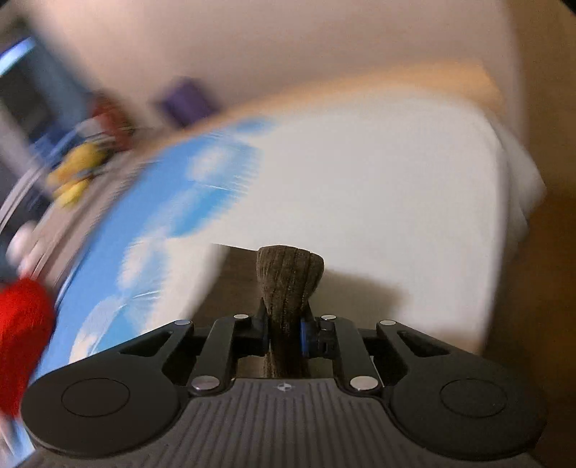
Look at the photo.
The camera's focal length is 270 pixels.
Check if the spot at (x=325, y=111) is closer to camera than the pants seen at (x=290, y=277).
no
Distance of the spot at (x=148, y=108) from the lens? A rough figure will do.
approximately 116 cm
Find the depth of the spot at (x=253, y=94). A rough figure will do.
approximately 106 cm
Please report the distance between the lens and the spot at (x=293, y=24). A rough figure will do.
approximately 71 cm
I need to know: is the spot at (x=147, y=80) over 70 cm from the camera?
yes
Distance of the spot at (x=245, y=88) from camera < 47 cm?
no
